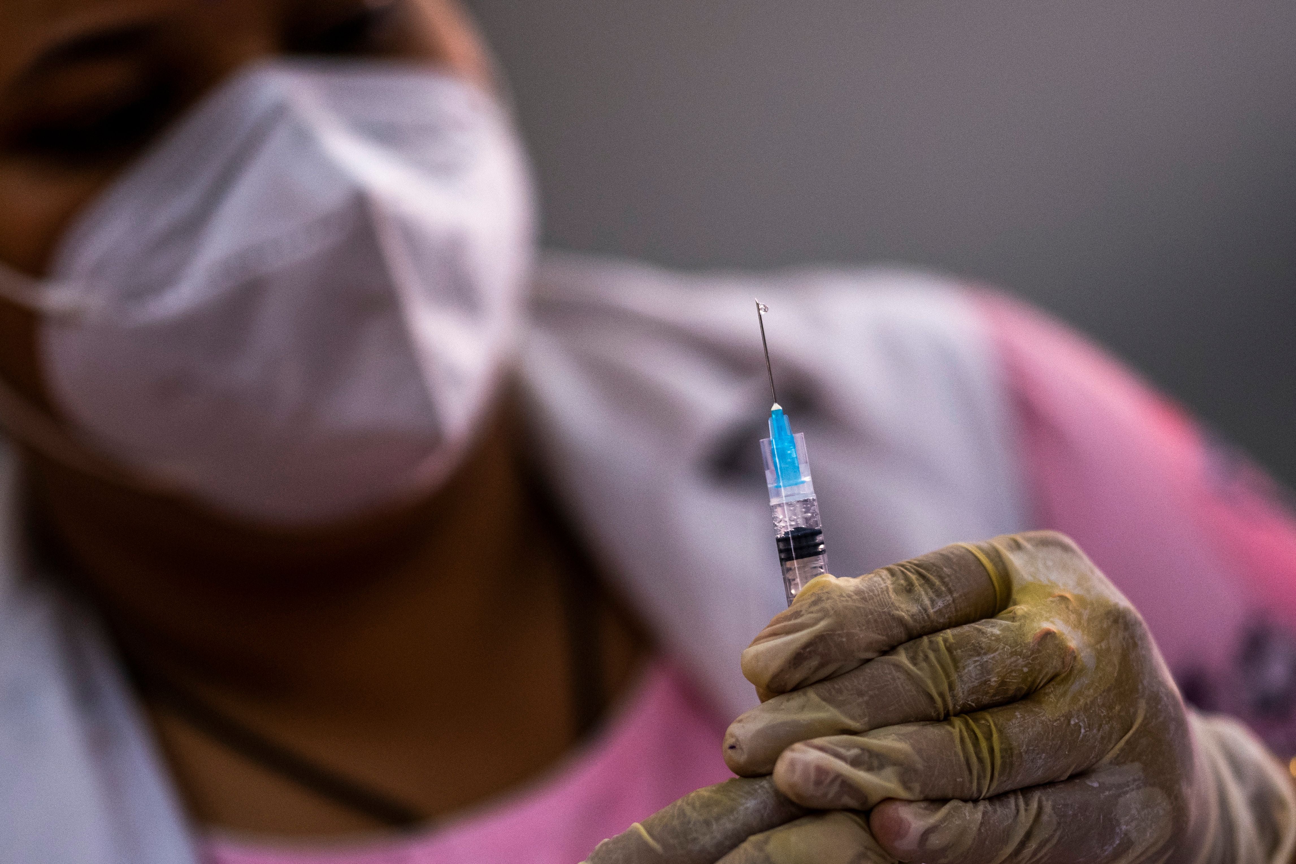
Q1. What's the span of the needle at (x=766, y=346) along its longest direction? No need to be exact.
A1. I'd put the needle at (x=766, y=346) at 1 in.

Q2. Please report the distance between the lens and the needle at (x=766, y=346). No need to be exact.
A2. 15 in from the camera.

